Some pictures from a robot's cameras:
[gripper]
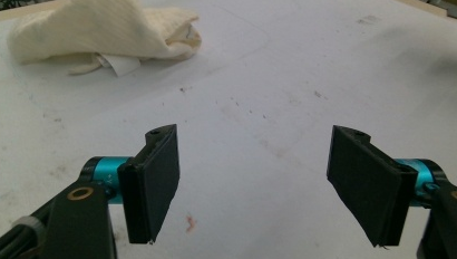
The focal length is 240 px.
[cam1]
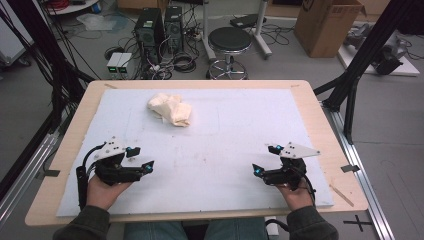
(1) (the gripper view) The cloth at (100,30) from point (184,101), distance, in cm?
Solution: 10.3
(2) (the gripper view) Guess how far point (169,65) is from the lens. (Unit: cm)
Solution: 27.9
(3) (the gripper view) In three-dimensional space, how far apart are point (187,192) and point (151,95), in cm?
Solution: 11.4
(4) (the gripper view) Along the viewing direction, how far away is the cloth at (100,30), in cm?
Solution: 23.2
